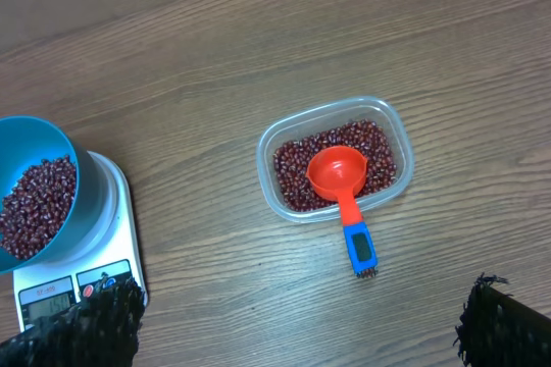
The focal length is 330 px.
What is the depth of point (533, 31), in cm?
43.8
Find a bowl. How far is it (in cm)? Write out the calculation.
Position in the image: (26, 141)
Opposite edges: (44, 120), (44, 260)
Span in the image = 260 - 120 = 140 px
True span ~ 15.1 cm
Distance = focal length * true span / span in the image = 330 * 15.1 / 140 = 35.6 cm
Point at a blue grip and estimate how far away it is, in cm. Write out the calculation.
Position in the image: (356, 232)
Opposite edges: (348, 253), (374, 247)
Span in the image = sqrt((374 - 348)**2 + (253 - 247)**2) = 27 px
True span ~ 2.4 cm
Distance = focal length * true span / span in the image = 330 * 2.4 / 27 = 29.3 cm
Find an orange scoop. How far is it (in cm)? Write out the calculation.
Position in the image: (336, 173)
Opposite edges: (311, 183), (362, 187)
Span in the image = sqrt((362 - 311)**2 + (187 - 183)**2) = 51 px
True span ~ 5.9 cm
Distance = focal length * true span / span in the image = 330 * 5.9 / 51 = 38.2 cm
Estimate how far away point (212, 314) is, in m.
0.390
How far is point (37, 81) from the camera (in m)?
0.500
